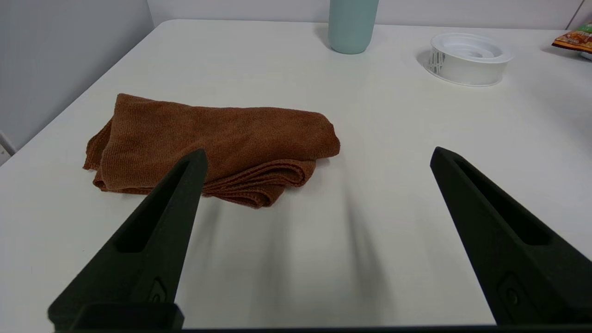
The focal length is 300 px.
(1) Quick one: depth of the spot at pixel <331, 70> (inches)? Roughly is fine. Digits only.
Solution: 16
(2) camera to the spot at pixel <75, 89> distance pls
In inches, please. Roughly is fine. Digits only.
Solution: 14
(3) Measure the straight-line distance from the spot at pixel <223, 225> to the spot at pixel <373, 289>. In inches, please. Roughly is fine. Digits only.
Solution: 4
(4) Can you tell how far the spot at pixel <181, 25> is from the camera (inches)? Roughly is fine. Digits only.
Solution: 21
